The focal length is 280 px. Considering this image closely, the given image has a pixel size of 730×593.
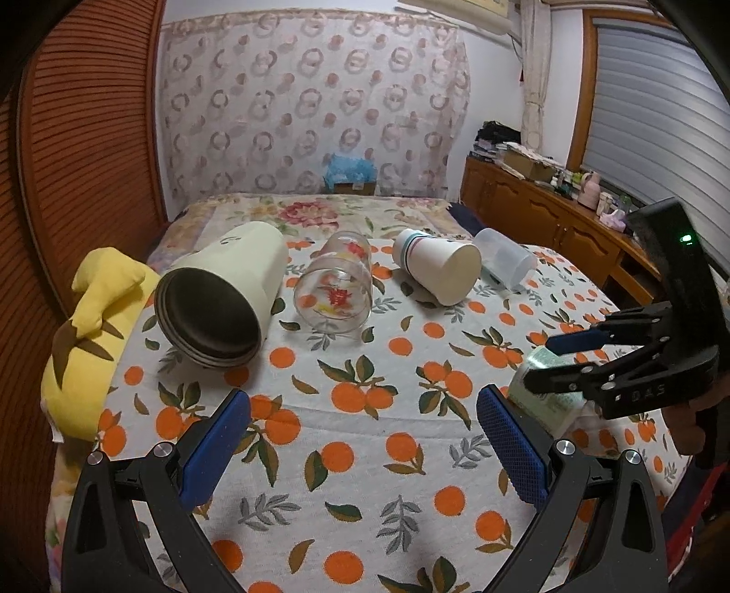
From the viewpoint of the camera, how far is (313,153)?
182.3cm

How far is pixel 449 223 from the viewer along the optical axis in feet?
4.166

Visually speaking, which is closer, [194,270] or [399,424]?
[194,270]

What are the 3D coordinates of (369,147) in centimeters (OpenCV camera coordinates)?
(3.5, -123.7, 187.5)

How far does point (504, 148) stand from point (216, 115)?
2115 millimetres

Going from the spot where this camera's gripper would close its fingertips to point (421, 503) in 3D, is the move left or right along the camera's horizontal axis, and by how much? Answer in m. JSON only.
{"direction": "right", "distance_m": 0.035}

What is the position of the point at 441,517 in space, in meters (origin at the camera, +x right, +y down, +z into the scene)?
(0.047, 0.126, 0.132)

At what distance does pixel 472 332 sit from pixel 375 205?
1.188m

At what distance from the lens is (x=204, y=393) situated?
18.2cm

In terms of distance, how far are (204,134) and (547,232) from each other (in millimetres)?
2393

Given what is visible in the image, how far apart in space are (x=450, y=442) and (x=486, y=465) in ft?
0.107

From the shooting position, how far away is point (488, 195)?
1877 mm

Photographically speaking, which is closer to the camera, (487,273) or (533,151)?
(487,273)

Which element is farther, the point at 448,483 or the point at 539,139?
the point at 539,139

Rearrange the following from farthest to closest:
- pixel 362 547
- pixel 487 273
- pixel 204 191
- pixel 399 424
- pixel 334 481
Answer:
pixel 204 191, pixel 487 273, pixel 399 424, pixel 334 481, pixel 362 547

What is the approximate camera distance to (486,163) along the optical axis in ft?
6.009

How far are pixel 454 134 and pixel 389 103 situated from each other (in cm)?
58.5

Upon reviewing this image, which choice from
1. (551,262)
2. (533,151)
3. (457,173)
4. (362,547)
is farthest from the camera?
(457,173)

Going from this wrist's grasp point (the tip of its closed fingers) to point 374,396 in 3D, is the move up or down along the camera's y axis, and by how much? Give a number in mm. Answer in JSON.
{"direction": "down", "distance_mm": 29}

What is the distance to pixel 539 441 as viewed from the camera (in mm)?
68

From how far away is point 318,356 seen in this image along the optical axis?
22.6 cm

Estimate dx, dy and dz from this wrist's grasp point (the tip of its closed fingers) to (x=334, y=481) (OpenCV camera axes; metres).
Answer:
(-0.018, 0.070, 0.018)

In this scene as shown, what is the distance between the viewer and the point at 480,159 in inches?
75.43

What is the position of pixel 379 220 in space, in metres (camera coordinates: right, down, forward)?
(0.066, -0.394, 1.178)

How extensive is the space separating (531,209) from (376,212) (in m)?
1.034

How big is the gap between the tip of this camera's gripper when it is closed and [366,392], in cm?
7.8

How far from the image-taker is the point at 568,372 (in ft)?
0.450
